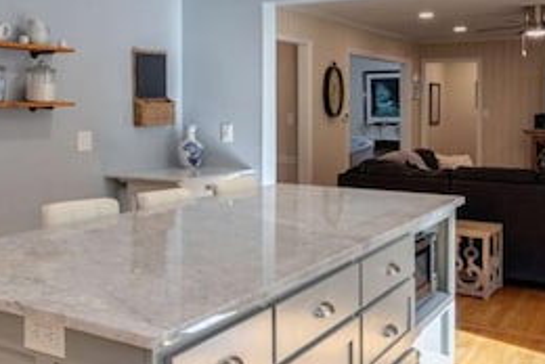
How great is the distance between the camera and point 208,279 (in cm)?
168

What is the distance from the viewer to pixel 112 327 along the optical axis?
133 cm

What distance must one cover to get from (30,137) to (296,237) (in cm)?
218

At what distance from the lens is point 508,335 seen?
164 inches

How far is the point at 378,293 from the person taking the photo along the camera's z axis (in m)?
2.48

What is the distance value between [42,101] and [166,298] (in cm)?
251

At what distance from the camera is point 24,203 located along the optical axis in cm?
378

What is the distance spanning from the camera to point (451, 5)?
676 centimetres

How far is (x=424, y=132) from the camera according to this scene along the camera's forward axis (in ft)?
34.5

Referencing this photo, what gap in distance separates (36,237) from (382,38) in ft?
24.1

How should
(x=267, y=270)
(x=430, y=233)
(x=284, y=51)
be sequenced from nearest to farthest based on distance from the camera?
(x=267, y=270) < (x=430, y=233) < (x=284, y=51)

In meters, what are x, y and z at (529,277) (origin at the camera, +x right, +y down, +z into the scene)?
(1.76, 0.64, 5.16)

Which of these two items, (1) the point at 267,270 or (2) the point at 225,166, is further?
(2) the point at 225,166

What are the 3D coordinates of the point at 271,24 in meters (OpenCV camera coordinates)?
(-0.02, -1.09, 4.67)

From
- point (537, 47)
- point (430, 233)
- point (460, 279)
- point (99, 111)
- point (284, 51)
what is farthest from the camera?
point (537, 47)

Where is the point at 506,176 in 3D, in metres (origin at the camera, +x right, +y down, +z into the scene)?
(1.62, -0.06, 5.13)

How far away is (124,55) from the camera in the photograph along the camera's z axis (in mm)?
4407

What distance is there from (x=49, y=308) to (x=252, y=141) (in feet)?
11.1

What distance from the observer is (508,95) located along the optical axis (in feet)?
32.1

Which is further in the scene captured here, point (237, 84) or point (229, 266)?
point (237, 84)

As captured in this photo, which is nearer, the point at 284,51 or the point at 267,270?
the point at 267,270

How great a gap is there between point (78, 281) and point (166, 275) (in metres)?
0.22

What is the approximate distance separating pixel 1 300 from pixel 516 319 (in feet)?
12.1
